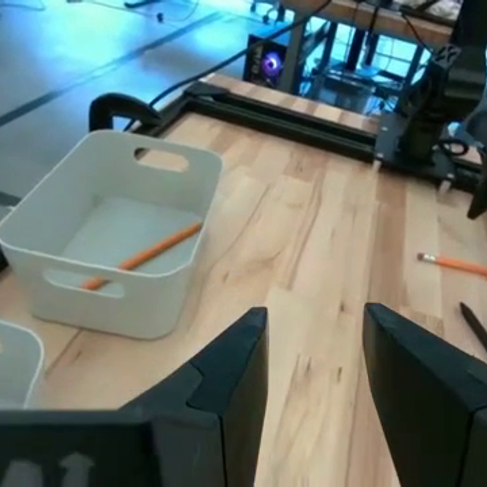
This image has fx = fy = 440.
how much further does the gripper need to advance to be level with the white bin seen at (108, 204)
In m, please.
0.369 m.
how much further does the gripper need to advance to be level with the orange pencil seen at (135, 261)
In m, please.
0.289 m.
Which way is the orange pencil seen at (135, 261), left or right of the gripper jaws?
Left.
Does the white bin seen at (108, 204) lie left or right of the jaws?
Left.
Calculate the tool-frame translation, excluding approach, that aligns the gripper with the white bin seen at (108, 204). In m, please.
Left 0.192 m; down 0.064 m.
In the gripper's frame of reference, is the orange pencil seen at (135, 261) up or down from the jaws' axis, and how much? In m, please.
Down 0.098 m.
